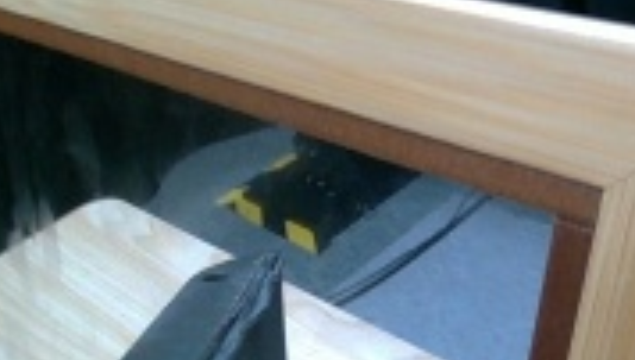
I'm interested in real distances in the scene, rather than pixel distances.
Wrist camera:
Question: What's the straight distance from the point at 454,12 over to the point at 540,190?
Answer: 2.2 cm.

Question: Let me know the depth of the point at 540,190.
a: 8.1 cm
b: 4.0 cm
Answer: a

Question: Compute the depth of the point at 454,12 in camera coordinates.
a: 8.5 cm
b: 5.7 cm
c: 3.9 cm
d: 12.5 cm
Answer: a

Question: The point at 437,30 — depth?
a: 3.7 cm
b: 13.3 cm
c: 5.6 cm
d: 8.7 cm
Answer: d

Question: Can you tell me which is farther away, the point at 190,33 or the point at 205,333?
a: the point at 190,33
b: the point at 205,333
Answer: a

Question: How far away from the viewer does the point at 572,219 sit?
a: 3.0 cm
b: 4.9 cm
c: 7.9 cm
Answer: c

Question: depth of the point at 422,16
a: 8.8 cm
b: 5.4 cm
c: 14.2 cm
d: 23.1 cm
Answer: a

